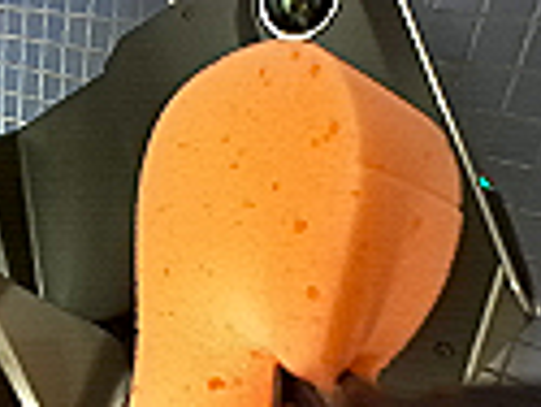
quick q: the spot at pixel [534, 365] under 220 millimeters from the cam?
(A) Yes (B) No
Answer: (B) No
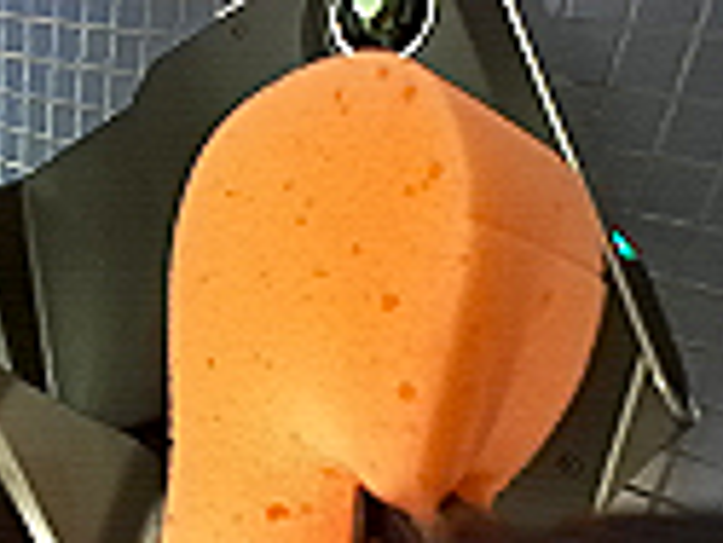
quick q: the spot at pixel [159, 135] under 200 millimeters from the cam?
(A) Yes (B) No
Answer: (B) No
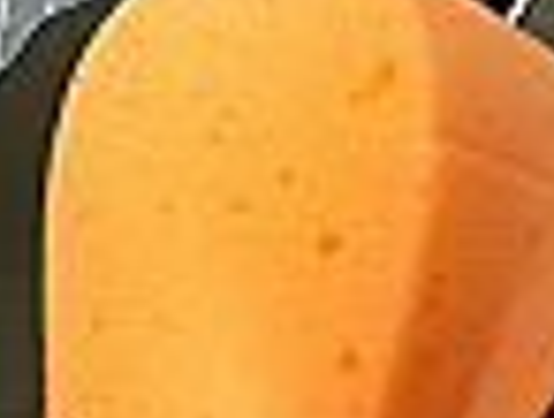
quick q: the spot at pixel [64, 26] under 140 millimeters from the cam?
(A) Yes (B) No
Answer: (B) No
